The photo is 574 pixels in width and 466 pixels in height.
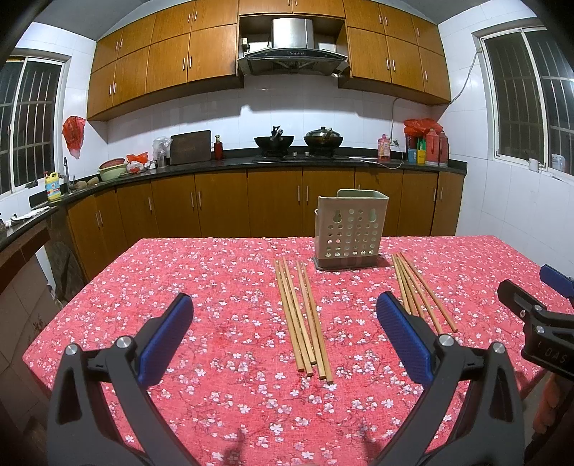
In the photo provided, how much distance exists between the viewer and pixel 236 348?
9.48 inches

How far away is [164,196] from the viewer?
4.733 ft

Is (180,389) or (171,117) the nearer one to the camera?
(180,389)

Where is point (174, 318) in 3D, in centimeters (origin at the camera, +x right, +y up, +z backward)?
(-5.2, -3.9, -8.8)

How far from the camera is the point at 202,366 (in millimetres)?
210

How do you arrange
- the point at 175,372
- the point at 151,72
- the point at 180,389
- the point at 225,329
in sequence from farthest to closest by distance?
the point at 151,72 > the point at 225,329 > the point at 175,372 > the point at 180,389

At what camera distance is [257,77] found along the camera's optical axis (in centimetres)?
165.5

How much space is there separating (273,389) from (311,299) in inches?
6.37

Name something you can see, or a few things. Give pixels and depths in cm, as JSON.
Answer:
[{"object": "perforated utensil holder", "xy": [349, 229], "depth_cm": 38.8}, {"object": "red floral tablecloth", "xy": [215, 280], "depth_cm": 38.6}]

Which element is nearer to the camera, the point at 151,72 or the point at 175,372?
the point at 175,372

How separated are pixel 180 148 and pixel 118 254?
3.610 ft

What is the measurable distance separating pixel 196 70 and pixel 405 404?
79.85 inches

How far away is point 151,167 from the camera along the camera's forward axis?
5.862 feet

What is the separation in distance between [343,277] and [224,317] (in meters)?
0.22

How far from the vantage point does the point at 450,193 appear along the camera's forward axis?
1.54 metres

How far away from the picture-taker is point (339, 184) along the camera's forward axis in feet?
4.91

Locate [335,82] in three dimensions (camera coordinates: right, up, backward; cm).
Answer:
(47.3, 143.0, -169.7)

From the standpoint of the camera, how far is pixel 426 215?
161.4cm
